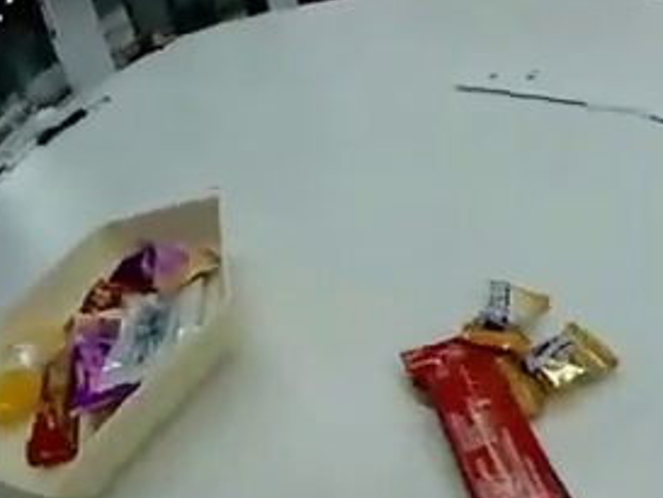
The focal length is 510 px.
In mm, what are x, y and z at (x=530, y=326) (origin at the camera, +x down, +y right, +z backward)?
(30, 79, -192)

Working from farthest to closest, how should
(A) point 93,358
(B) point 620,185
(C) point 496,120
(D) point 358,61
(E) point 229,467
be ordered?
(D) point 358,61 → (C) point 496,120 → (B) point 620,185 → (A) point 93,358 → (E) point 229,467

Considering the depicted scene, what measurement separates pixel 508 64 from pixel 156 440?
1.470 feet

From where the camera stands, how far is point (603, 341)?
0.582ft

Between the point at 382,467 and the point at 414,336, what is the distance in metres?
0.062

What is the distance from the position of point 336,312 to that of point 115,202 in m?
0.344

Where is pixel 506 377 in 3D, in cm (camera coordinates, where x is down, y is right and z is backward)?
(4.5, 6.1, -16.8)

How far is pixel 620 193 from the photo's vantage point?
254mm

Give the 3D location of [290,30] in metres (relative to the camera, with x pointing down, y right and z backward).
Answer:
(-0.458, -0.115, -1.020)

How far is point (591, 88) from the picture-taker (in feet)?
1.244

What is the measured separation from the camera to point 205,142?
533mm

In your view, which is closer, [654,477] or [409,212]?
[654,477]

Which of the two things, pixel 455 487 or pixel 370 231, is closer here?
pixel 455 487

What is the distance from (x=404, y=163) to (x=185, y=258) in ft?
0.508

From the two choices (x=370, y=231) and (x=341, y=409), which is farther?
(x=370, y=231)

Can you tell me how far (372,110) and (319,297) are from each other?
248 millimetres

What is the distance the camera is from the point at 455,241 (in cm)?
25.7

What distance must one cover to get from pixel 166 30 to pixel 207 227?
7069mm

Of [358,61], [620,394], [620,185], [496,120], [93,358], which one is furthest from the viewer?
[358,61]

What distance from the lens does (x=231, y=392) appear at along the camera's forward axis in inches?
8.80

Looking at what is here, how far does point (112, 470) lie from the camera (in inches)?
7.76

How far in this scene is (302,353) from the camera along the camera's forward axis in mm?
227

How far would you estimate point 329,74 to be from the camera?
602 millimetres
